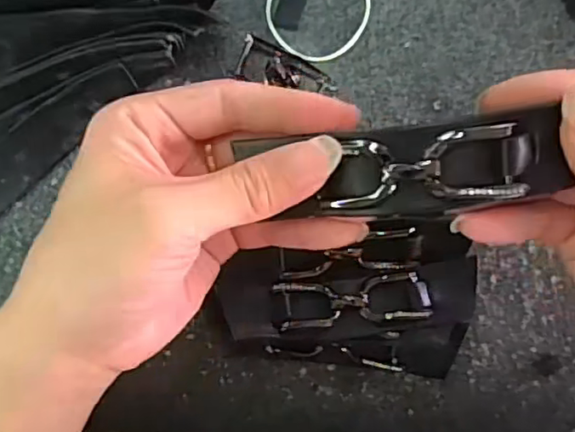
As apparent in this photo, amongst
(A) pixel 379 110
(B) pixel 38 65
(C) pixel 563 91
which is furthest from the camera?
(A) pixel 379 110

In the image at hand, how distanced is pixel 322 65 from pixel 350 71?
13 millimetres

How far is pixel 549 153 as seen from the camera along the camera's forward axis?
19.0 cm

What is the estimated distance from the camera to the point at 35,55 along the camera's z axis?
0.825 ft

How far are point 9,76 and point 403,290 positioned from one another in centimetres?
20.4

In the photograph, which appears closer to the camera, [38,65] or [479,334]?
[38,65]

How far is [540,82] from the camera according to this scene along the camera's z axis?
184 millimetres

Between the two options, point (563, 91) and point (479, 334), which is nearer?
point (563, 91)

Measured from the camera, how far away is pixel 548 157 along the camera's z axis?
7.52 inches

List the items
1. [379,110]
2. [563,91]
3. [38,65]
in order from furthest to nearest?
1. [379,110]
2. [38,65]
3. [563,91]

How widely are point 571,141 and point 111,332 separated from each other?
0.156 meters

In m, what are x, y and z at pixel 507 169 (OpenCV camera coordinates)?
(0.067, -0.014, 0.188)

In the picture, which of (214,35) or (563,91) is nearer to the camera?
(563,91)

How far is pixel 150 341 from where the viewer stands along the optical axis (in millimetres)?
204

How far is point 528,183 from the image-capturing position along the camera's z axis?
0.632 ft

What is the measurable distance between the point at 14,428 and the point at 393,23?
23.3 cm

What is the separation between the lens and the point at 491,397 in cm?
29.1

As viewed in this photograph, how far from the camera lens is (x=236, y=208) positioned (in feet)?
0.616

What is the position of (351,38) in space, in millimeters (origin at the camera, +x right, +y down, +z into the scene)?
(28, -81, 277)

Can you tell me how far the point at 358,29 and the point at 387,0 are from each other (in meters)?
0.018

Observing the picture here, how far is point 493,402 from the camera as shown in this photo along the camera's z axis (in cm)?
29.1

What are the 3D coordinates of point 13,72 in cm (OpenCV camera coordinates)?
(-12.3, -6.4, 25.5)

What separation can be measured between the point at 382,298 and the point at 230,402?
0.308 feet
